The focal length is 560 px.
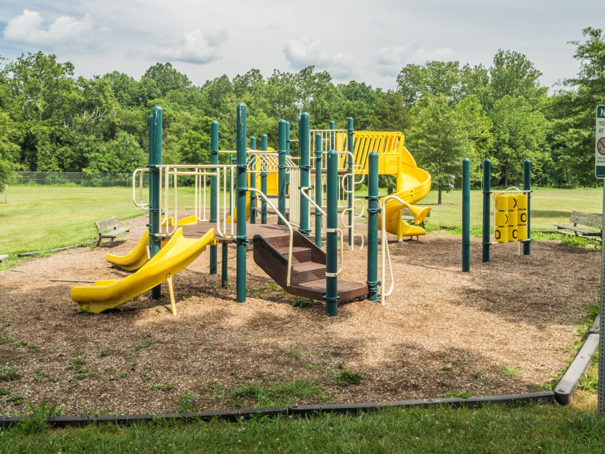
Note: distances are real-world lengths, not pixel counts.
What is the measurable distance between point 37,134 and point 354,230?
2114 inches

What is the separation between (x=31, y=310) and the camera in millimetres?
7251

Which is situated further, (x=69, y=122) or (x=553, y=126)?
(x=69, y=122)

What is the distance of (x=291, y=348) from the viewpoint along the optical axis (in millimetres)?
5832

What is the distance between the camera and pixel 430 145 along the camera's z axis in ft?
111

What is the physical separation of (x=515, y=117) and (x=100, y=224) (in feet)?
174

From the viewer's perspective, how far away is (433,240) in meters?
15.3

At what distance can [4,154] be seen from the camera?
24813 mm

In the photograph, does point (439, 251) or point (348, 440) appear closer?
point (348, 440)

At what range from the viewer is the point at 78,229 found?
56.5 feet

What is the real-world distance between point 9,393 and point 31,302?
342 cm

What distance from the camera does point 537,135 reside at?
5857 centimetres

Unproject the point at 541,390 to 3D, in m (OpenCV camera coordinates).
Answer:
(2.01, 1.37, 4.76)

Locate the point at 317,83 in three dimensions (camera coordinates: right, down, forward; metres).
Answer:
(1.65, -16.15, 63.07)

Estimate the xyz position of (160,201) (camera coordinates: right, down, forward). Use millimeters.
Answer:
(-2056, -371, 7976)

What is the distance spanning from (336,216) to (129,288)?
9.29 ft

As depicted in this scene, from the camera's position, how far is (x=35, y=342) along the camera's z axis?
596cm

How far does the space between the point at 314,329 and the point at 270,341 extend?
2.31 feet

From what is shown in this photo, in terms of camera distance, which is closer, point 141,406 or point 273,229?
point 141,406

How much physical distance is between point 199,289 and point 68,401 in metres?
4.40

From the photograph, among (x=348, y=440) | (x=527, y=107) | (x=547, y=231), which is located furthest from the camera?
(x=527, y=107)

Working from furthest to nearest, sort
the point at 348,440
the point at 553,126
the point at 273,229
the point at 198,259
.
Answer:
the point at 553,126 > the point at 198,259 > the point at 273,229 > the point at 348,440

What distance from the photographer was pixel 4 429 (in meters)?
3.85
